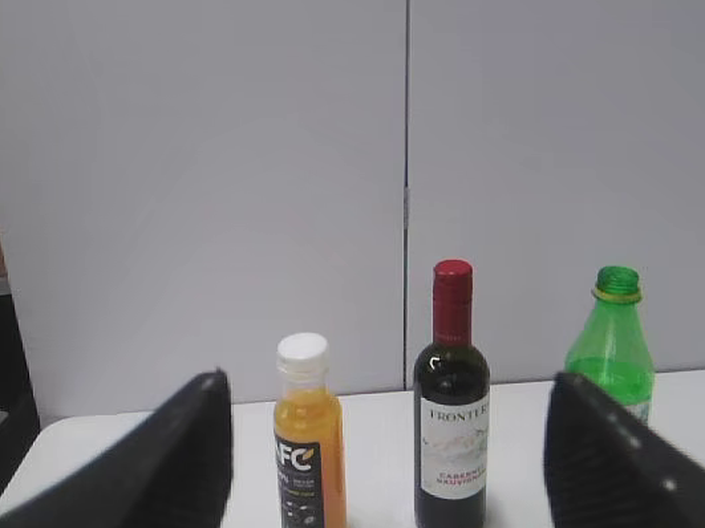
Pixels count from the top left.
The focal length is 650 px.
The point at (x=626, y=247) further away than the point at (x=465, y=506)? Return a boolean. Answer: True
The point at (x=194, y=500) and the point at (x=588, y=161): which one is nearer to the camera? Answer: point at (x=194, y=500)
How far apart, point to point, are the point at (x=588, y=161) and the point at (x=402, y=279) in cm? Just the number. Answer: 22.5
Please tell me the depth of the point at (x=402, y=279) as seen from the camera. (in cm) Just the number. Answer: 68.8
